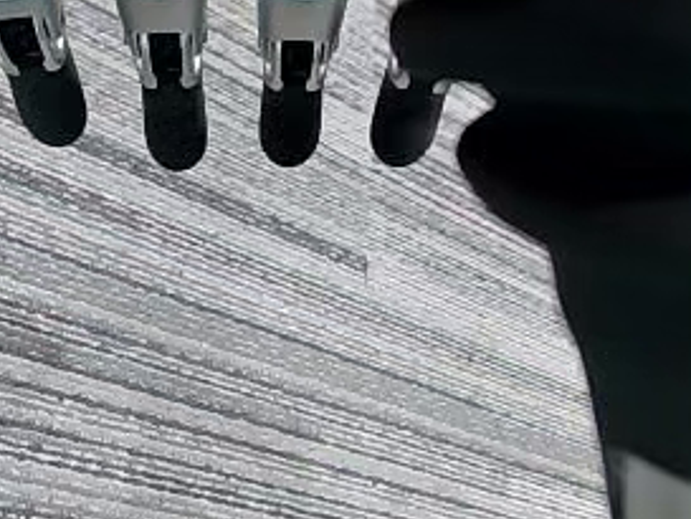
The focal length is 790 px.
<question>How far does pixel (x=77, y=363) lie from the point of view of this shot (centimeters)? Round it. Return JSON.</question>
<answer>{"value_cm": 33}</answer>
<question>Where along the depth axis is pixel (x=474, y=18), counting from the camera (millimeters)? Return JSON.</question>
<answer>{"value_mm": 65}</answer>
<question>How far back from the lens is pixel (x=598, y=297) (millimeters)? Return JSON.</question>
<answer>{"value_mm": 68}</answer>
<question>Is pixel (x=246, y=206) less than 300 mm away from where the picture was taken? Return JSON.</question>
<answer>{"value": false}</answer>
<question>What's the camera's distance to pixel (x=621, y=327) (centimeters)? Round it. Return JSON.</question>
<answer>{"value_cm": 7}</answer>
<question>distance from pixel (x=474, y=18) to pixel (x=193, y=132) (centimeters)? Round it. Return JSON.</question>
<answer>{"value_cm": 13}</answer>
